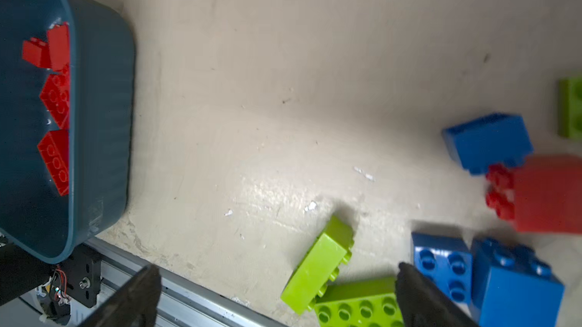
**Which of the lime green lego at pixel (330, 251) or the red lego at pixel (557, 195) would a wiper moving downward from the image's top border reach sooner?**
The red lego

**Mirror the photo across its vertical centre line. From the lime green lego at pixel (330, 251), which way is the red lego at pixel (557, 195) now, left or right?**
Left

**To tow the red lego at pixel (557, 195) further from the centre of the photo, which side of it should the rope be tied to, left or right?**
Right

